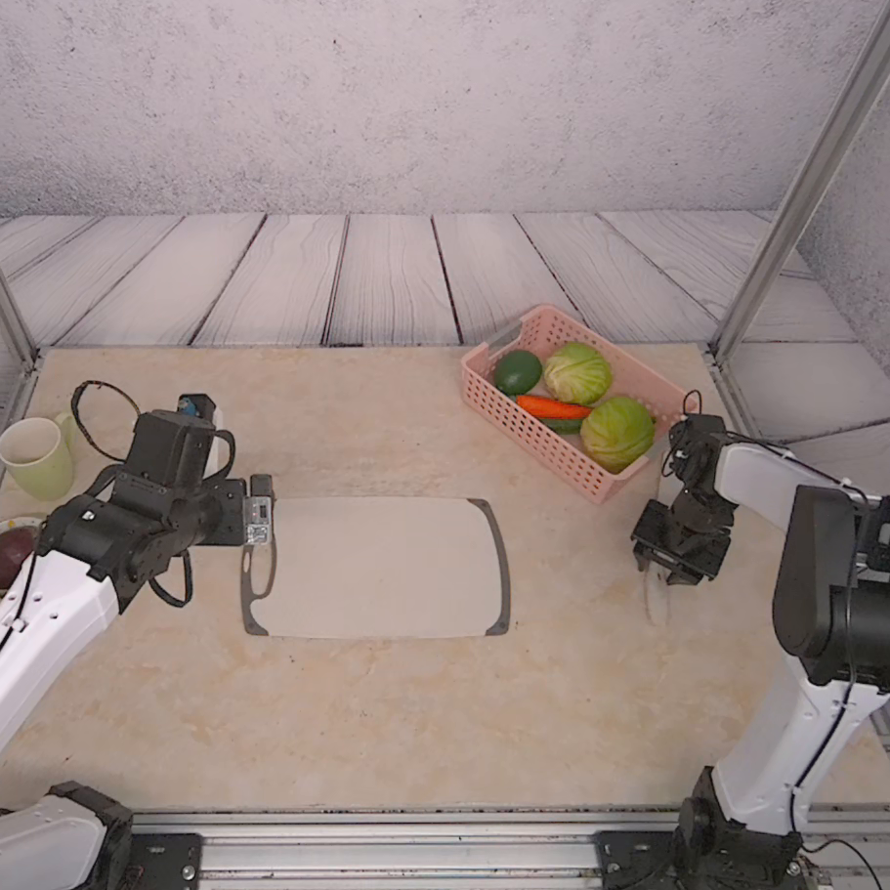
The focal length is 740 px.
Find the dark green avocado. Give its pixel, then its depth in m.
(517, 372), 1.150 m
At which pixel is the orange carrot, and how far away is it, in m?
(545, 408), 1.123 m
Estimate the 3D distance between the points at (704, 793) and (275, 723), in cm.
44.3
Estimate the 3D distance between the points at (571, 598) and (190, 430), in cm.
58.6
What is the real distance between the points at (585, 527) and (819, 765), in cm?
44.7
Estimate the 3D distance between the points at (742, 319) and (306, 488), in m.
0.759
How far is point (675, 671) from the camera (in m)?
0.887
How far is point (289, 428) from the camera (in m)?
1.138
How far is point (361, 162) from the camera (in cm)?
101.7
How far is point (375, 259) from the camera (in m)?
1.135
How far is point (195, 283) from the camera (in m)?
1.179
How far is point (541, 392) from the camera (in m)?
1.158
